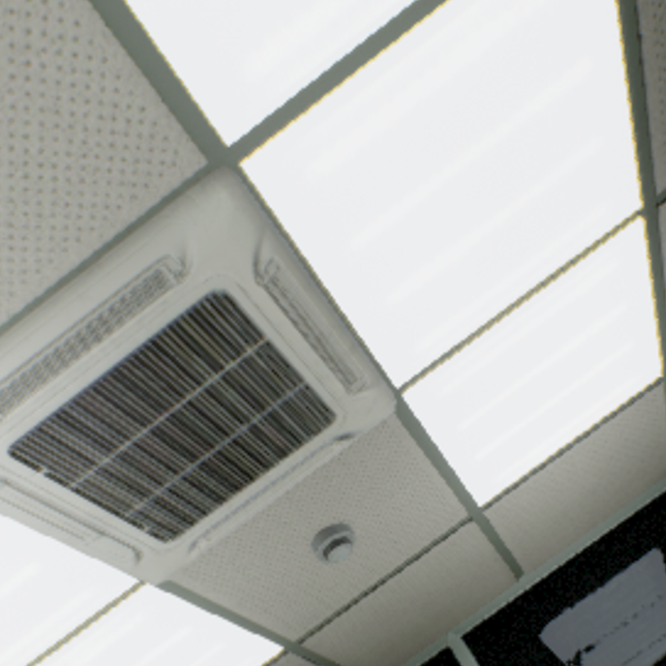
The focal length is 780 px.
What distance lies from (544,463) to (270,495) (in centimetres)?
139

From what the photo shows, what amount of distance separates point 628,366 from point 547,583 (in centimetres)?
143

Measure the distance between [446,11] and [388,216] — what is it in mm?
471

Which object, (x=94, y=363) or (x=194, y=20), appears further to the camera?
(x=94, y=363)

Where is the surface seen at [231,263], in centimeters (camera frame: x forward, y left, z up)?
(189, 22, 14)

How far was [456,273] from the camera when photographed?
2.33 m

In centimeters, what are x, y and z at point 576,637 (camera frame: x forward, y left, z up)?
(365, -124, -154)

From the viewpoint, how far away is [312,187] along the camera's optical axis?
1956 millimetres

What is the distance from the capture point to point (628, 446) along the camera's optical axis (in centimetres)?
351

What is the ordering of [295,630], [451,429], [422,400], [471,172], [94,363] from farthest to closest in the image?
[295,630] > [451,429] > [422,400] > [471,172] > [94,363]

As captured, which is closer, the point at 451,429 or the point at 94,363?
the point at 94,363

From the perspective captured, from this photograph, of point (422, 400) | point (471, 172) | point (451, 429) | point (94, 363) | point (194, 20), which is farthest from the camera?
point (451, 429)

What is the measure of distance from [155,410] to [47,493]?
0.36m

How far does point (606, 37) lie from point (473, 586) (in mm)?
2555

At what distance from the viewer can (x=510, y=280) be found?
2.45 meters

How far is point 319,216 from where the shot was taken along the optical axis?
6.60 feet

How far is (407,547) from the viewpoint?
125 inches

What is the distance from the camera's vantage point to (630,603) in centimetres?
364

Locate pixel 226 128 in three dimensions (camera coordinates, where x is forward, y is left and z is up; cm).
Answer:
(178, 21, 40)

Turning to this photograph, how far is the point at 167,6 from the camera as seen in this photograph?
1.61 m

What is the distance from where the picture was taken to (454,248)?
89.4 inches

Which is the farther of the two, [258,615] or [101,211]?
[258,615]

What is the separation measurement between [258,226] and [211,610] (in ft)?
5.30
